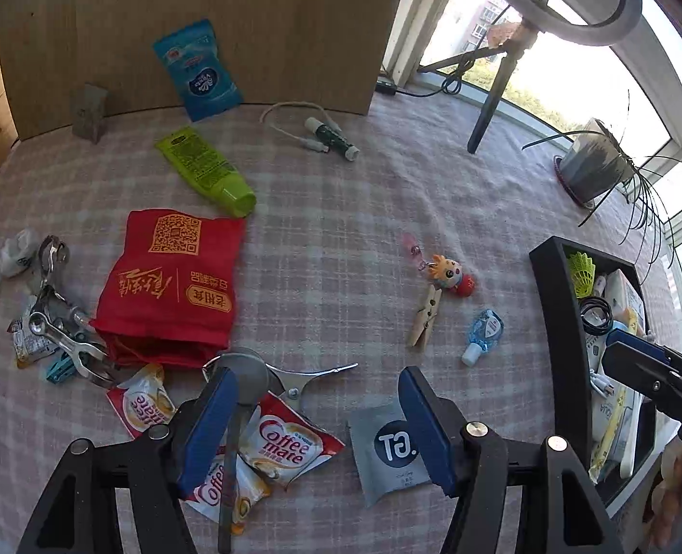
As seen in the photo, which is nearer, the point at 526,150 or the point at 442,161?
the point at 442,161

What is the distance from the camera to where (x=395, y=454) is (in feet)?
0.656

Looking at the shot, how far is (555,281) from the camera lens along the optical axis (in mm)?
278

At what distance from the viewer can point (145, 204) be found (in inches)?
9.43

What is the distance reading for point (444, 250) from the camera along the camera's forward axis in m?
0.294

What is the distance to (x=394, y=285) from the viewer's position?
0.265 metres

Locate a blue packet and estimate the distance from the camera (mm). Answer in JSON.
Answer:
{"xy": [196, 77], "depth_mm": 247}

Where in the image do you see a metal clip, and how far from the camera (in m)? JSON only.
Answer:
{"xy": [292, 382], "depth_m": 0.213}

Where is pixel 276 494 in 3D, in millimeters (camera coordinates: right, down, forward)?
(-46, 163, 175)

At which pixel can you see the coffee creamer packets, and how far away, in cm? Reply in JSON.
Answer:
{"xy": [286, 445], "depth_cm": 16.9}

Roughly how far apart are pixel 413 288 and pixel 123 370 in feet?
0.852

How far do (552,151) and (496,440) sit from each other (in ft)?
2.227

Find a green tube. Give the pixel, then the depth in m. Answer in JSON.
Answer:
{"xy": [204, 164], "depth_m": 0.245}

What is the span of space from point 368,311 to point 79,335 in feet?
0.816

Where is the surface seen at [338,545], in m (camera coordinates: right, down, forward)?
(0.002, 0.214, 0.165)

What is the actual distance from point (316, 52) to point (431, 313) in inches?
12.05

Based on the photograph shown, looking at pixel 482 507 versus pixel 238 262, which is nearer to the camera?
pixel 482 507

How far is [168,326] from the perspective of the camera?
17.0cm

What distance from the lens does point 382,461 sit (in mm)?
197

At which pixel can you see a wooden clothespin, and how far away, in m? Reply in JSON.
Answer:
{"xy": [425, 320], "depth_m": 0.250}

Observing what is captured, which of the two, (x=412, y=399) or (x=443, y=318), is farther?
(x=443, y=318)

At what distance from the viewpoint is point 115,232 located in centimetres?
22.2

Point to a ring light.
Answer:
(507, 62)
